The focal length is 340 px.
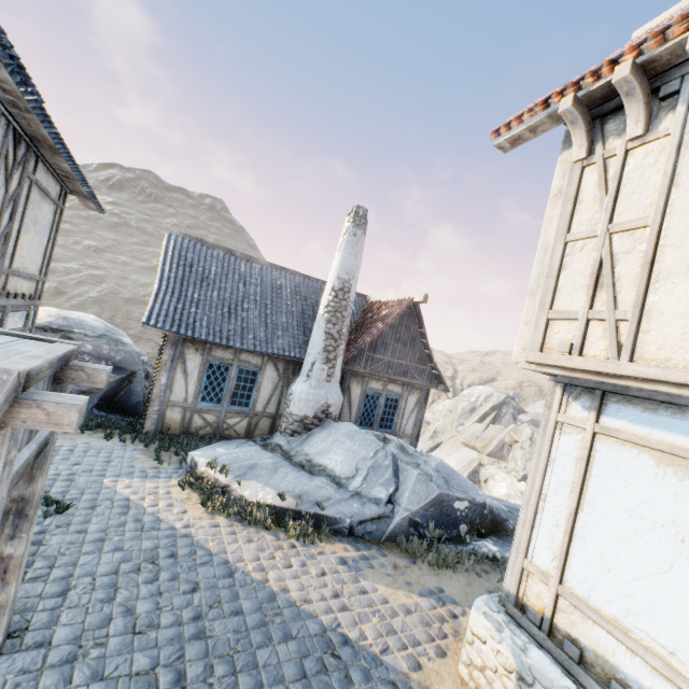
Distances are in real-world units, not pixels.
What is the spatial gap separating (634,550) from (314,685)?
11.8ft

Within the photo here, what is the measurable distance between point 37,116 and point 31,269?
396cm

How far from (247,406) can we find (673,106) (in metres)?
10.5

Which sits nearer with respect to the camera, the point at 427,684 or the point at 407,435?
the point at 427,684

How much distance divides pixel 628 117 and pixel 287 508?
7763mm

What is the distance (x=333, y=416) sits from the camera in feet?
34.3

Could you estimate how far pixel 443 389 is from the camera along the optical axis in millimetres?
12930

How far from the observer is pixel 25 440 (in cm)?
278

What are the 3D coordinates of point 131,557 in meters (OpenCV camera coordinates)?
(-3.09, 3.09, 5.01)

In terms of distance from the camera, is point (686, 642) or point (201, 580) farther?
point (201, 580)

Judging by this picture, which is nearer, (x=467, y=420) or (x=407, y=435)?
(x=407, y=435)

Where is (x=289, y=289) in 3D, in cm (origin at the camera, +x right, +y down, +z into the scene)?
(-199, -199, 1238)

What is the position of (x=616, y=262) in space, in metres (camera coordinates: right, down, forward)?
(2.70, -0.82, 3.43)

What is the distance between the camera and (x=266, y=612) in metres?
4.61

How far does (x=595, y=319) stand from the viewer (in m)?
3.46

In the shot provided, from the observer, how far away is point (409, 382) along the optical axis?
12.7 meters

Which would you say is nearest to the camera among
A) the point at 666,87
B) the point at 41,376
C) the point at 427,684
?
the point at 41,376

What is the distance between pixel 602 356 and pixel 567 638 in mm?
2947

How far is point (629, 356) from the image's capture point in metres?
3.11

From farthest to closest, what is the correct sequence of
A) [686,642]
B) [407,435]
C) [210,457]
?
[407,435], [210,457], [686,642]

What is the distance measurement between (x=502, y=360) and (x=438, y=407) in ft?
133

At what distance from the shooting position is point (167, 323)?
909cm

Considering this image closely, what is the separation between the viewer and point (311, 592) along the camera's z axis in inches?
203
